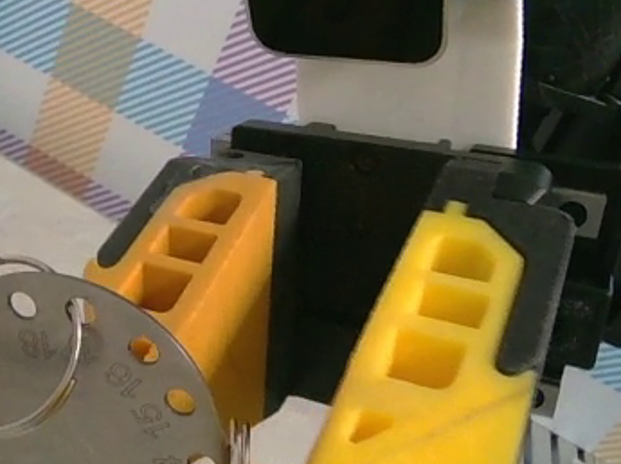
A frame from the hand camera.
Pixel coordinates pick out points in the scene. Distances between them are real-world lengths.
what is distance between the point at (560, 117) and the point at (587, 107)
0.3 in.
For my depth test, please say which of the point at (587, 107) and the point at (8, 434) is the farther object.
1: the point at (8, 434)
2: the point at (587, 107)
2
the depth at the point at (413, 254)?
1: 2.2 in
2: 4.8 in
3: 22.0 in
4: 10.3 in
2
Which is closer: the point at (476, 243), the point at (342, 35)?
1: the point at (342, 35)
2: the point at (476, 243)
2
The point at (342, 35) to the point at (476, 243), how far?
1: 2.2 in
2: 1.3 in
1
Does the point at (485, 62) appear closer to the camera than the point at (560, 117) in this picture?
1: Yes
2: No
1
